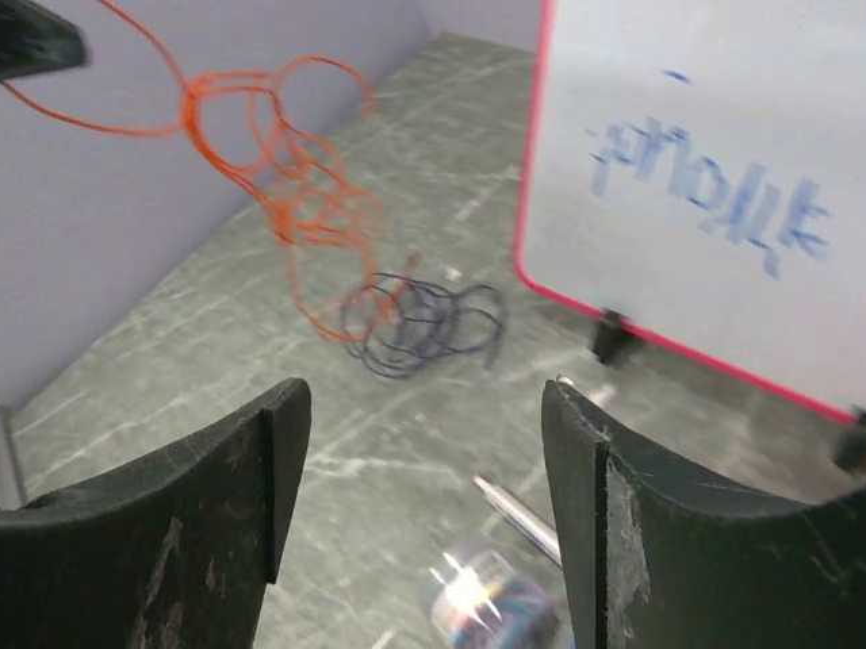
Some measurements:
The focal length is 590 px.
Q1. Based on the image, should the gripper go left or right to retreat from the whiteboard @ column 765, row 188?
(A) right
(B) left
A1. (B)

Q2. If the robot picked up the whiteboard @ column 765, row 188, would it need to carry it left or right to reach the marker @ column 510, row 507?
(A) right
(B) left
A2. (B)

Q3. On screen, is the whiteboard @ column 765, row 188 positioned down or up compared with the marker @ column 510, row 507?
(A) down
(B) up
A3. (B)

